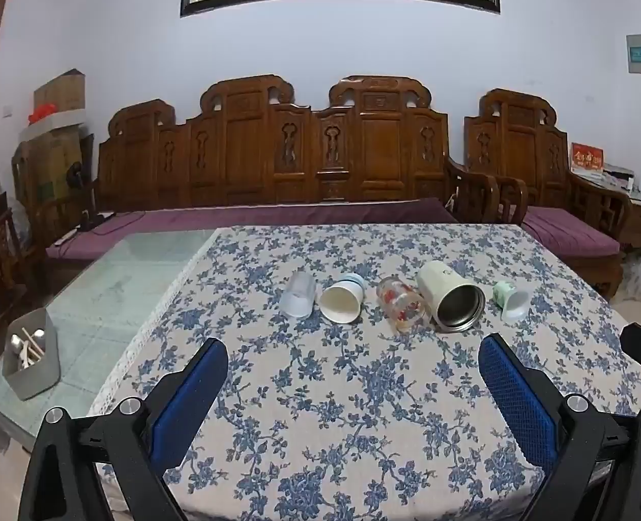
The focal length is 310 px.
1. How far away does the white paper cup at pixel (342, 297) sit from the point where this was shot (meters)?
about 0.520 meters
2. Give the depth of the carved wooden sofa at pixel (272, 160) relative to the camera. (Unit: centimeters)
about 153.9 centimeters
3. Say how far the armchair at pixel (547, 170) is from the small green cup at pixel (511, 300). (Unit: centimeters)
about 145.2 centimeters
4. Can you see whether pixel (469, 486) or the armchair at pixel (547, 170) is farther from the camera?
the armchair at pixel (547, 170)
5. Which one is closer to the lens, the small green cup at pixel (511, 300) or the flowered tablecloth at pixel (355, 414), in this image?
the flowered tablecloth
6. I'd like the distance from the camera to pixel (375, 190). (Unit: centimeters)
about 153.1 centimeters
